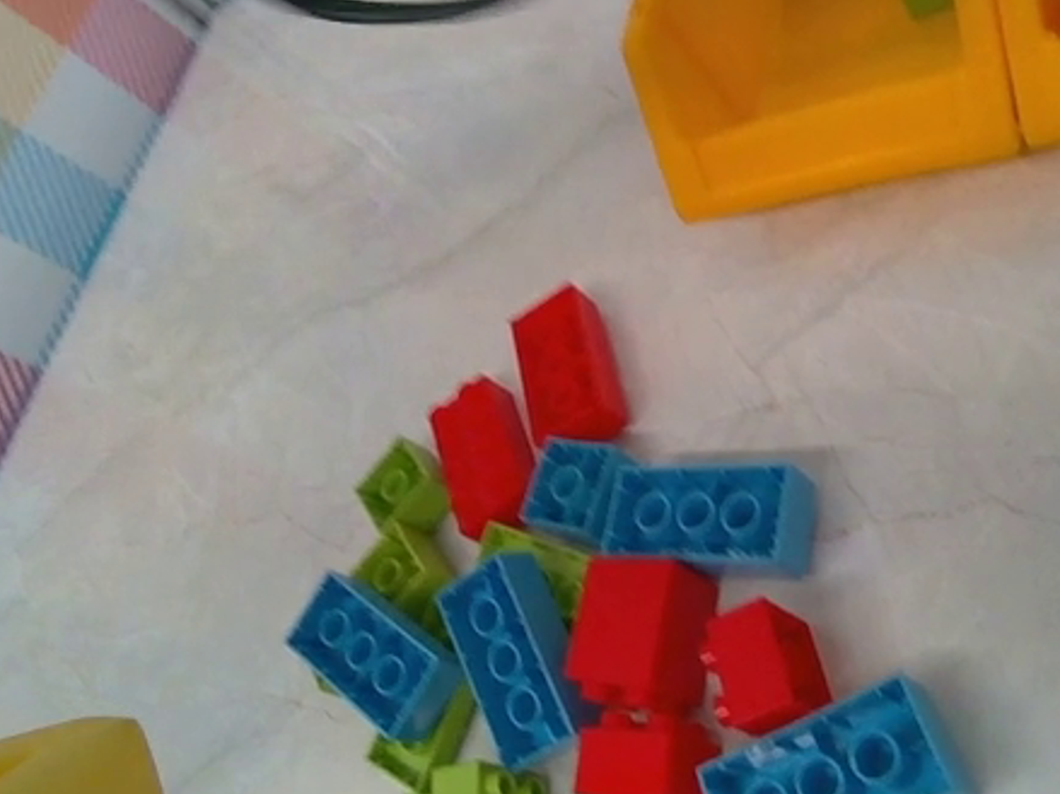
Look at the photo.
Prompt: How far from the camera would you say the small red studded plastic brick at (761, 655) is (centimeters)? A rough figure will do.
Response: About 26 centimeters from the camera.

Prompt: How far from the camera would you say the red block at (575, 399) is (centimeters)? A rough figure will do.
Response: Approximately 35 centimeters.

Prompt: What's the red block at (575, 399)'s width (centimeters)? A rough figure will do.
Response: About 4 centimeters.

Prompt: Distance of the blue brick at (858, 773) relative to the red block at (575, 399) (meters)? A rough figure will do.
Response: I'd say 0.16 meters.

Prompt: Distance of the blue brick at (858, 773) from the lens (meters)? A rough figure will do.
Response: About 0.24 meters.

